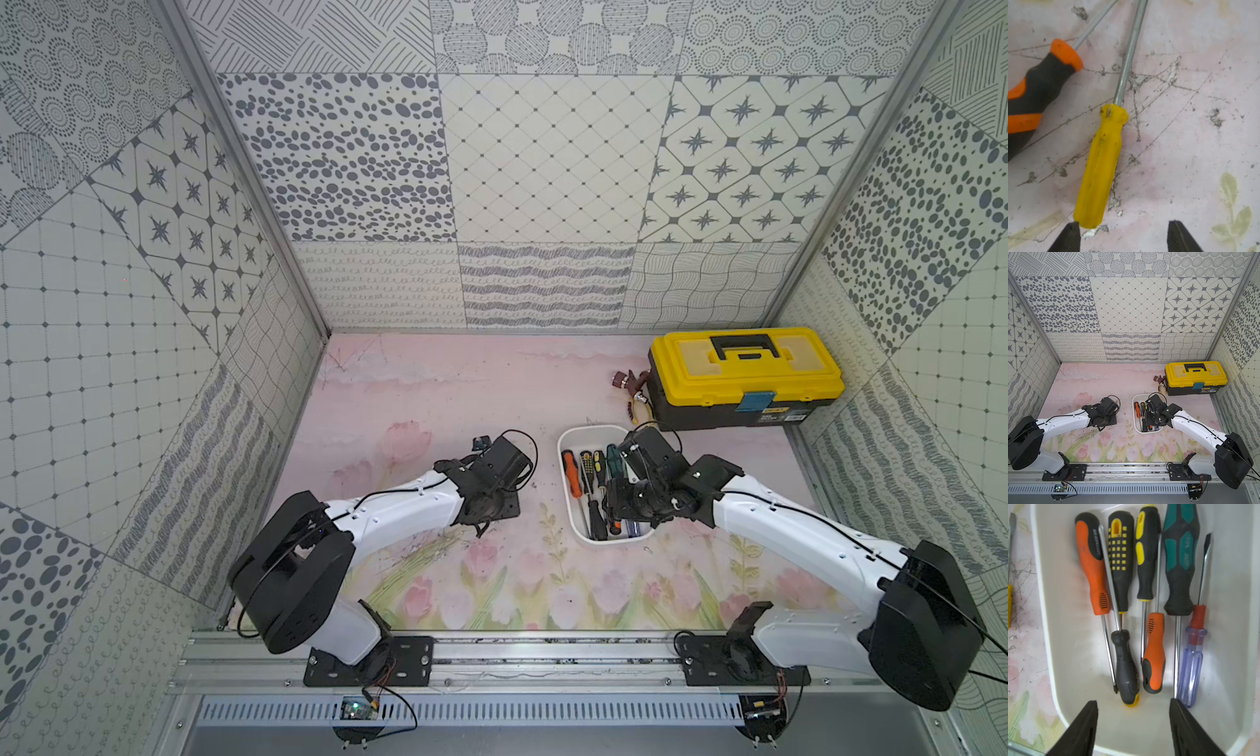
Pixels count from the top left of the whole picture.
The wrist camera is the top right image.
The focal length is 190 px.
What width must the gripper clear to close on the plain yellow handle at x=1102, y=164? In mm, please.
17 mm.
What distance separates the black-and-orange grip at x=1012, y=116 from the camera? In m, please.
0.092 m.
